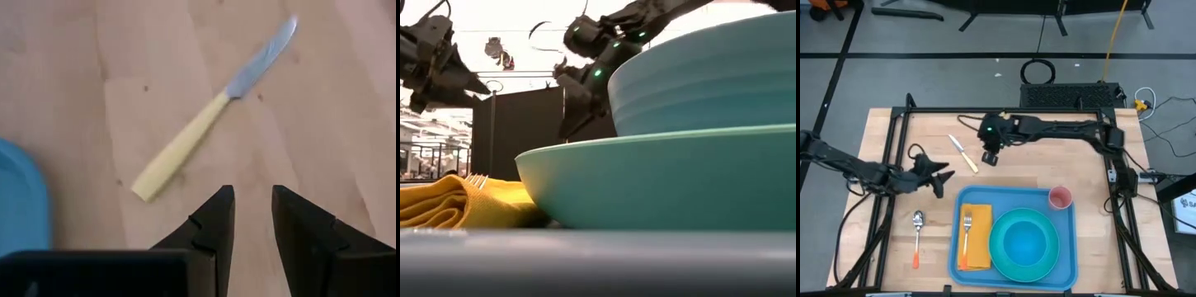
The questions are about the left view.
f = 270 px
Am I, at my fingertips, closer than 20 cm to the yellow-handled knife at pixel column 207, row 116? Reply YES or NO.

YES

